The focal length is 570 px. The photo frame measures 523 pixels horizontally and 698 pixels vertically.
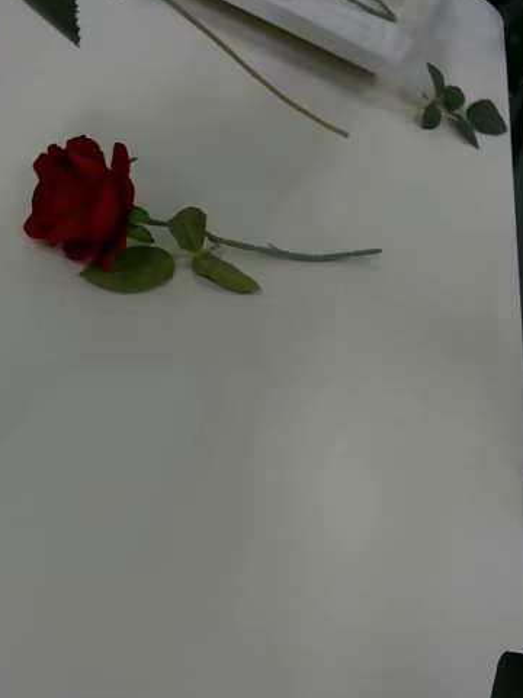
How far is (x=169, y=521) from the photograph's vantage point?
35.4 centimetres

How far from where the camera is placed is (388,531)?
0.405 metres

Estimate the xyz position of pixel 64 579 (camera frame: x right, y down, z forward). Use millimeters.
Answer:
(-114, 133, 315)

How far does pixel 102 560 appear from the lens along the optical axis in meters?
0.328

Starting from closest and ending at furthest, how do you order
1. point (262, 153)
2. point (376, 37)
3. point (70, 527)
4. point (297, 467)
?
point (70, 527) < point (297, 467) < point (262, 153) < point (376, 37)

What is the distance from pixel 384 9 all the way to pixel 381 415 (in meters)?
0.642

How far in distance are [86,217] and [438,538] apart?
34.3 cm

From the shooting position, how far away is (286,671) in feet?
1.085

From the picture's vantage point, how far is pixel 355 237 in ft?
1.843

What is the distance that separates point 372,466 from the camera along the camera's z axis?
430 mm

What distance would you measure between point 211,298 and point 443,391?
0.214 m

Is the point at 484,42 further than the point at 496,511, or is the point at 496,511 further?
the point at 484,42

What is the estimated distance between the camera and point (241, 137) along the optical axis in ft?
1.915

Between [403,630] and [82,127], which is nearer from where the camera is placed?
[403,630]

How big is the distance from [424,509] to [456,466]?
5.4 cm

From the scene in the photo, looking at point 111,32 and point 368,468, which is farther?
point 111,32

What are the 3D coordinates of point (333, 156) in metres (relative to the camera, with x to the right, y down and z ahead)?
(0.075, -0.203, 0.620)

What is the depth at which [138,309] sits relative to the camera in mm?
433

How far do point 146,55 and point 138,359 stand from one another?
0.367 metres

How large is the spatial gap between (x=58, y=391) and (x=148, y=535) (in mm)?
113

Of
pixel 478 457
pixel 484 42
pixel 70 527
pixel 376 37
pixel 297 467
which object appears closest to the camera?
pixel 70 527

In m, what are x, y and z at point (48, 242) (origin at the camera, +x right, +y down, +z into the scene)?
(-0.164, -0.082, 0.437)

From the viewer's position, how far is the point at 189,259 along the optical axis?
0.475 m
